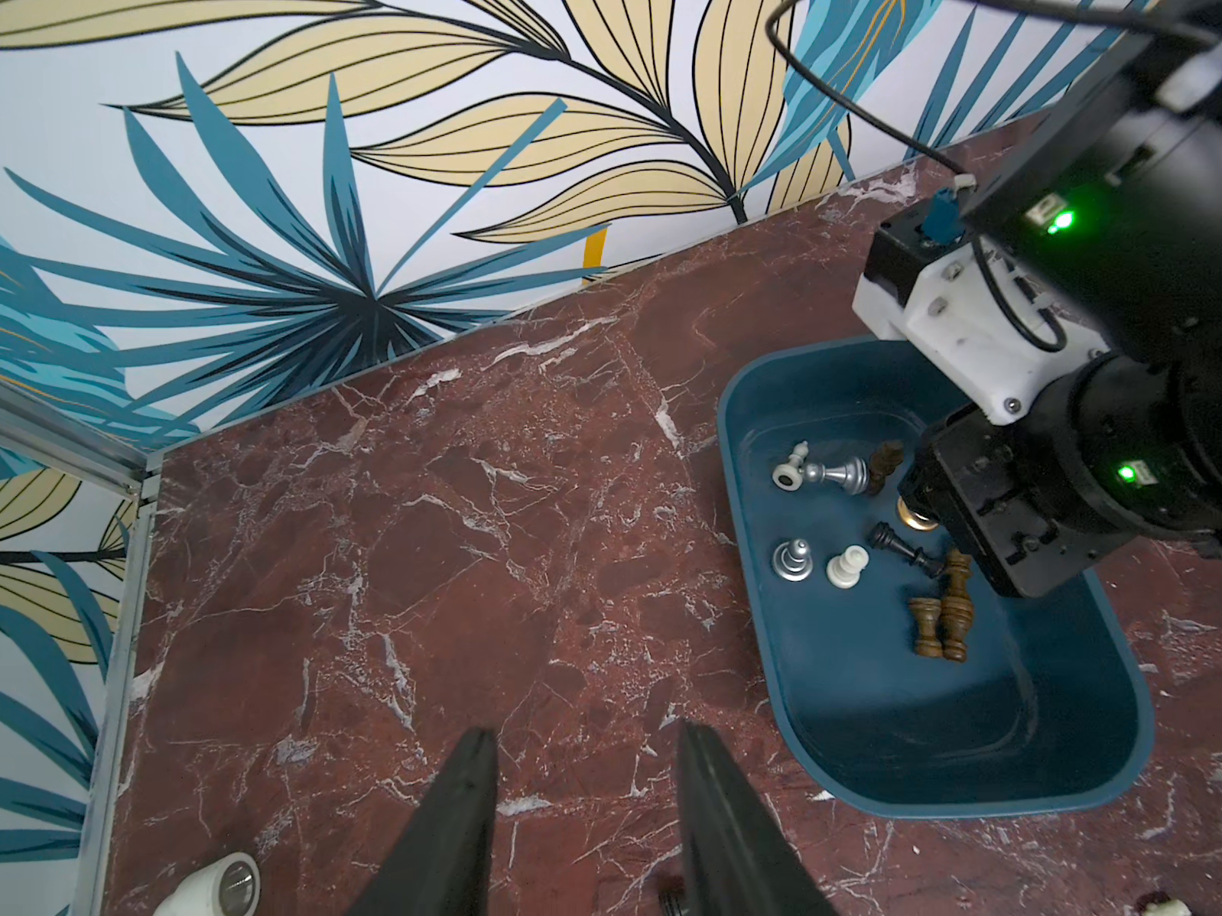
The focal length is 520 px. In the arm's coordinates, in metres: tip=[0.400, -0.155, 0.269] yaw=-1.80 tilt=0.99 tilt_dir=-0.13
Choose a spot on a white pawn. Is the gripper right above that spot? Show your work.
White pawn: pixel (843, 570)
Going straight down, the gripper lands at: (650, 756)
Error right in the image ≈ 0.131 m
Error up in the image ≈ 0.096 m
Image right, in the arm's axes = (cos(yaw), sin(yaw)) = (cos(-1.80), sin(-1.80)) = (-0.227, -0.974)
Image up, in the arm's axes = (-sin(yaw), cos(yaw)) = (0.974, -0.227)
Move = error right × image right + error up × image up = 0.131 × (-0.227, -0.974) + 0.096 × (0.974, -0.227) = (0.064, -0.149) m
New position = tip + move = (0.400, -0.155) + (0.064, -0.149) = (0.464, -0.304) m
Distance to move = √(0.064² + (-0.149)²) = 0.162 m
Lined up (within 0.02 m)? 0.162 ≥ 0.02, so no
